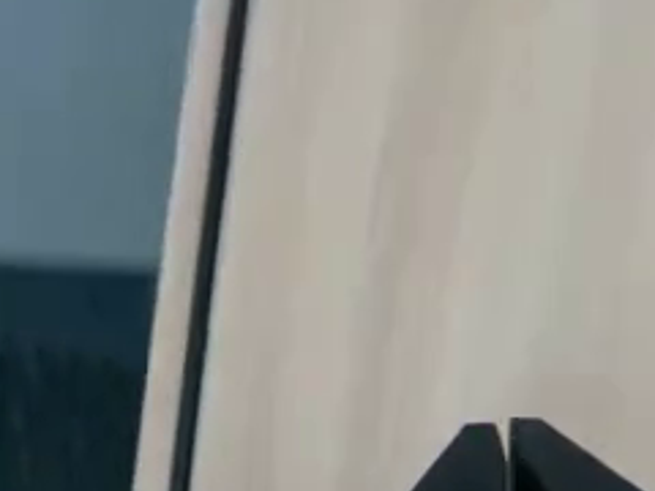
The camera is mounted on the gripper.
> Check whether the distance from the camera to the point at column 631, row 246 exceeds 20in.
No.
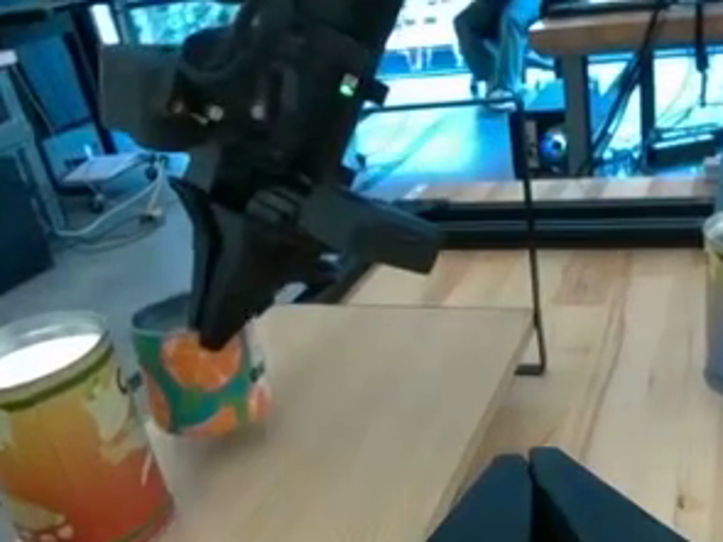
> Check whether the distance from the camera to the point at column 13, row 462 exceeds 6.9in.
Yes.
